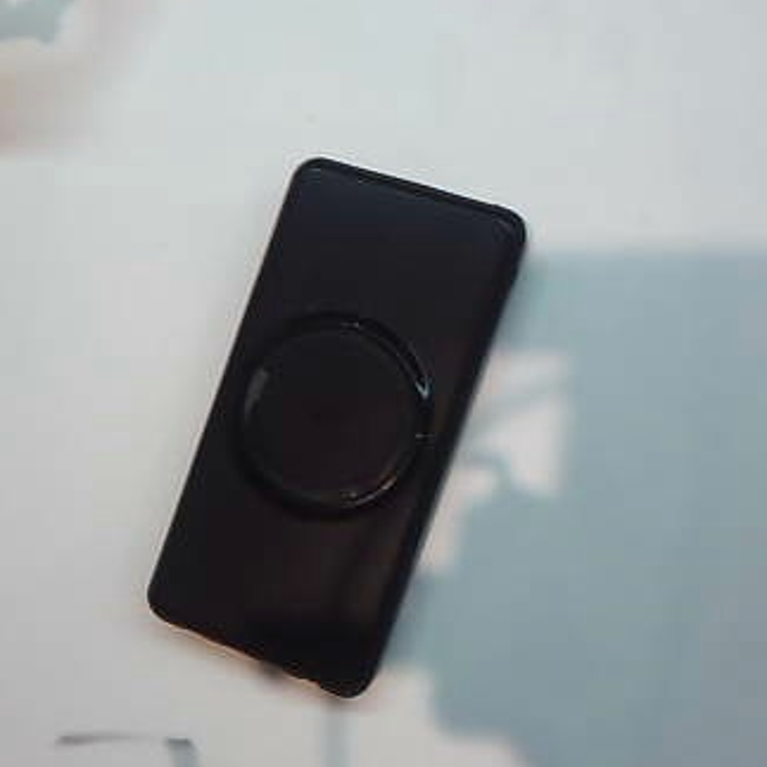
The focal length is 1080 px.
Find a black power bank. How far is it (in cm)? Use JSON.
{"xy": [385, 276], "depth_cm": 29.9}
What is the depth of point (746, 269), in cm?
29.2
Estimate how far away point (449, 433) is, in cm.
29.4
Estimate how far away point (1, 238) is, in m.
0.350
